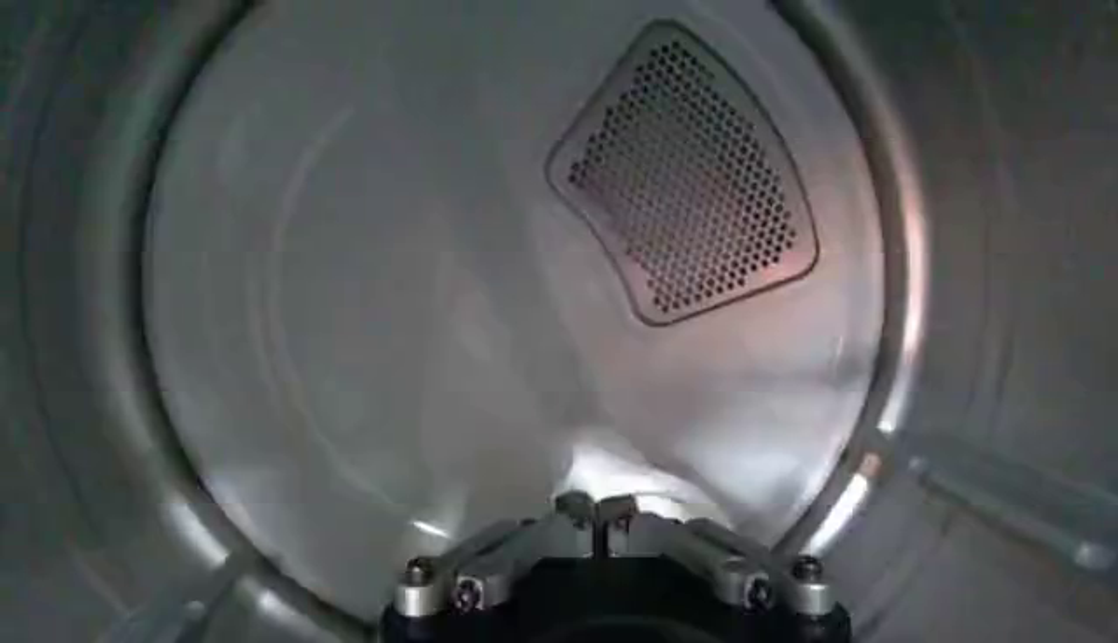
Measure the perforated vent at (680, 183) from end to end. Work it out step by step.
Real span ≈ 19.5 cm
Opposite edges: (610, 76), (751, 291)
Apparent span = sqrt((751 - 610)^2 + (291 - 76)^2) = 257 px
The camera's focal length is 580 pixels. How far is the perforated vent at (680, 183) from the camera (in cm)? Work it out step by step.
Distance from the camera = focal length * real span / apparent span = 580 * 19.5 / 257 = 44.0 cm
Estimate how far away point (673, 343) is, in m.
0.467
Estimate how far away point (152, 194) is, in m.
0.437
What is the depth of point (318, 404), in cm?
49.5
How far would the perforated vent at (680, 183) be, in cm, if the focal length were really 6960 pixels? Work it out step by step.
Distance from the camera = focal length * real span / apparent span = 6960 * 19.5 / 257 = 528.1 cm
